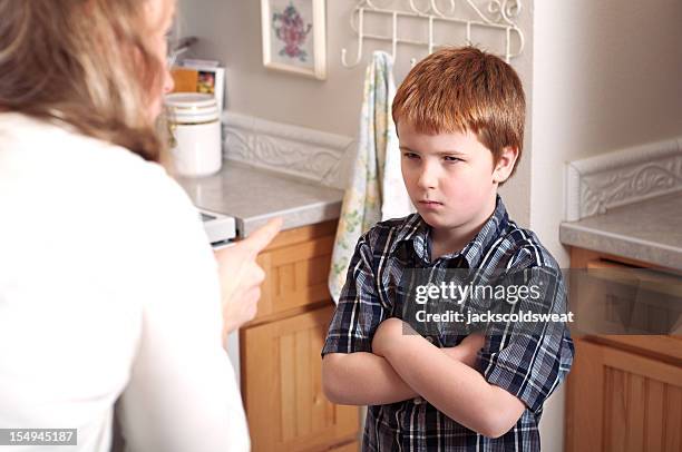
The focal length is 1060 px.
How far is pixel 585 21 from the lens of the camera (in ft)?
6.91

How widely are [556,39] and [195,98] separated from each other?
1042mm

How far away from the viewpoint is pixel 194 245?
897 mm

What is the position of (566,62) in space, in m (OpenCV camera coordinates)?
(0.45, -0.32, 2.09)

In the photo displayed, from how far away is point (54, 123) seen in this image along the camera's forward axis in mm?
869

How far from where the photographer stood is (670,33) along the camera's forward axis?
2.28 metres

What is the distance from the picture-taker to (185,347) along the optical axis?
0.90 metres

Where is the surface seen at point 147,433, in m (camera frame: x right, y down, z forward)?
(-0.17, 0.18, 0.93)

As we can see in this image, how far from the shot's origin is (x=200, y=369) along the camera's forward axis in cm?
91

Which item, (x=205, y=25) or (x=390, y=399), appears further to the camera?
(x=205, y=25)

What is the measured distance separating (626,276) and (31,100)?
145 cm

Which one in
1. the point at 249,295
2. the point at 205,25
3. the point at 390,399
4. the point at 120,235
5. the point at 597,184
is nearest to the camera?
the point at 120,235

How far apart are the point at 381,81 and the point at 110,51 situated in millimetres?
1405

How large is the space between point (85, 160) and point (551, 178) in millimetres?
1406

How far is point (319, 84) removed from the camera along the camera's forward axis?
2.55 m

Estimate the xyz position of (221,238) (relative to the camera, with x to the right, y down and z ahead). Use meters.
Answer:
(-0.26, 0.03, 2.28)

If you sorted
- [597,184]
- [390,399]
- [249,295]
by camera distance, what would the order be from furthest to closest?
[597,184]
[390,399]
[249,295]

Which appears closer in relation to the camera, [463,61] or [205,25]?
[463,61]

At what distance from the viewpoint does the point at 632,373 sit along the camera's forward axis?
6.84ft

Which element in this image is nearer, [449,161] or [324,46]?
[449,161]

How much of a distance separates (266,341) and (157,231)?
1558 mm

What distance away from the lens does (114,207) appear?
86 centimetres

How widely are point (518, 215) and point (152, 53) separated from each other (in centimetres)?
131
